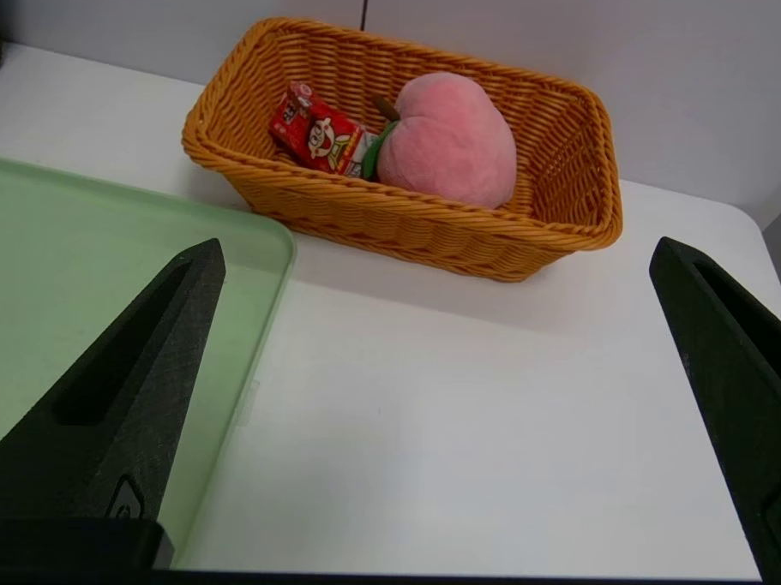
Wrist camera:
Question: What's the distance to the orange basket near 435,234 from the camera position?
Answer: Approximately 14.9 in

